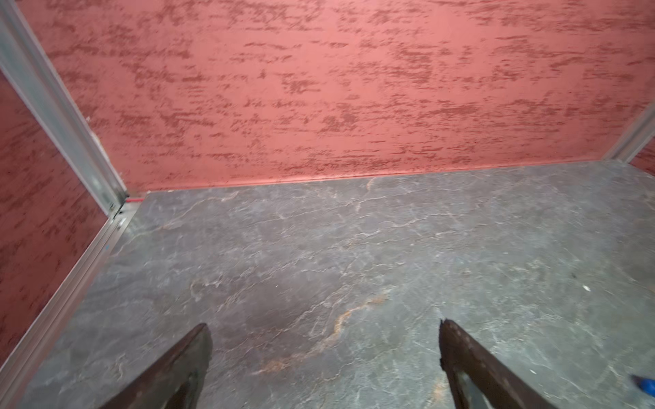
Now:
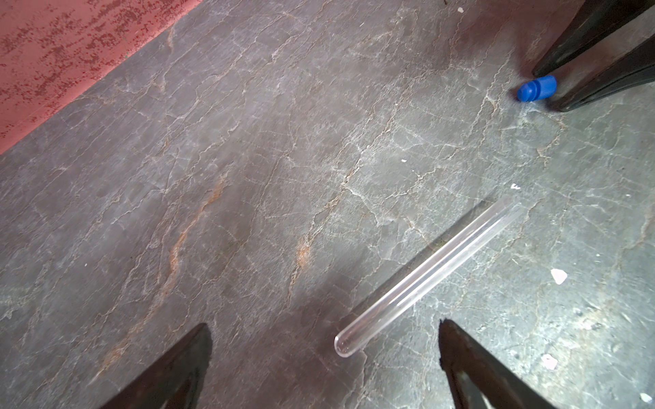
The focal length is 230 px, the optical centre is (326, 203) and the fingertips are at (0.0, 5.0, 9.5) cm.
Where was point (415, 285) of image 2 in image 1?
out of view
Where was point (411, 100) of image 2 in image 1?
[542, 329]
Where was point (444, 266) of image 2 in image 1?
out of view
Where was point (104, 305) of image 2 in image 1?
[280, 323]
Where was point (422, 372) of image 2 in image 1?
out of view
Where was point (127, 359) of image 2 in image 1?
[284, 375]
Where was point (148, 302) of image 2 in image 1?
[312, 343]
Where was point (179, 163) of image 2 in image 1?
[357, 262]
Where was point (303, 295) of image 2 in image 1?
out of view
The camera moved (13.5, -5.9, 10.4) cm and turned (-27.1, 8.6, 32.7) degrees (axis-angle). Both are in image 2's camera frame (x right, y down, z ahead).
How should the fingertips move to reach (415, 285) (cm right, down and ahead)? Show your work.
In image 1: out of view, so can't triangulate
Depth by eye ≈ 15.4 cm
Right of the camera ≈ 6.0 cm
Down from the camera ≈ 5.2 cm
From the fingertips = (right, down, depth) − fingertips = (6.0, 5.2, 15.4) − (0.0, 5.0, 9.5) = (6.0, 0.2, 5.9) cm
Between the fingers? no
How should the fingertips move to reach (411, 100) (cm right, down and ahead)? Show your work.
In image 1: (542, 329)
Lens distortion: small
With the camera's turn undone = (542, 329) rotated by (27.1, -8.6, -32.7) degrees = (483, 102)
Disparity in x = 483 − 411 = 72 px
Pixels from centre = 483 − 326 = 157 px
Depth = (focal length × move right − pixels from centre × move ahead) / disparity = (230 × 13.5 − 157 × 10.4) / 72 = (3105 − 1632.8) / 72 = 1472.2 / 72 = 20.4 cm
Right of the camera ≈ 7.6 cm
Down from the camera ≈ -8.5 cm
From the fingertips = (right, down, depth) − fingertips = (7.6, -8.5, 20.4) − (0.0, 5.0, 9.5) = (7.6, -13.5, 10.9) cm
Between the fingers? no
